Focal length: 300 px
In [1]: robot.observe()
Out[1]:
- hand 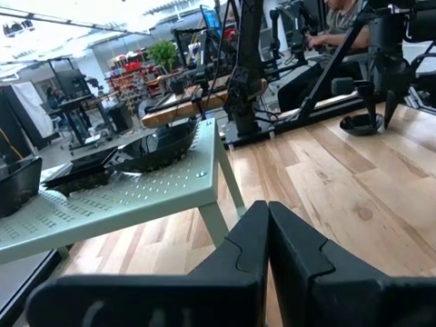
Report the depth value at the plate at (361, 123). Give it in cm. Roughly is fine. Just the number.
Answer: 62
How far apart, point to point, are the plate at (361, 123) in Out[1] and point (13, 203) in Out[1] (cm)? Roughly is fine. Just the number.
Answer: 63
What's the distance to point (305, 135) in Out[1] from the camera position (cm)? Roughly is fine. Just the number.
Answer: 74
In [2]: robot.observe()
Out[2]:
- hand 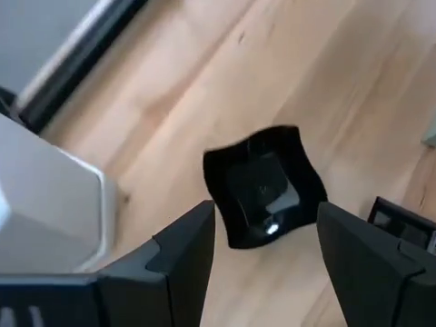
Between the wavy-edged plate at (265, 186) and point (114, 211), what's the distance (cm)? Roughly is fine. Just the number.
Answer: 14
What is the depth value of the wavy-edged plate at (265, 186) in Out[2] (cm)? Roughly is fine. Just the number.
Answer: 27
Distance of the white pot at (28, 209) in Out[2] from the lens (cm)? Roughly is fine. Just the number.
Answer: 16
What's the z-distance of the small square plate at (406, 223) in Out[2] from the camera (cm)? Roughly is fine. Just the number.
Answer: 24
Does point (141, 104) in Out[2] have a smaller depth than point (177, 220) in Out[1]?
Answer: yes
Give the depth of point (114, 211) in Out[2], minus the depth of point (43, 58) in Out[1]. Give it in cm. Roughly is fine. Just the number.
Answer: -391
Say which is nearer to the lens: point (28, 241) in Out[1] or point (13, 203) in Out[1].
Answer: point (28, 241) in Out[1]
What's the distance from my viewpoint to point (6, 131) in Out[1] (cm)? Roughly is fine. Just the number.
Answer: 347
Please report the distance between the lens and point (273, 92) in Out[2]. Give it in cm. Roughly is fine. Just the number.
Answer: 29
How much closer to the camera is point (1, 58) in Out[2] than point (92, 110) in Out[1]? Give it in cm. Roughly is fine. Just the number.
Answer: 383
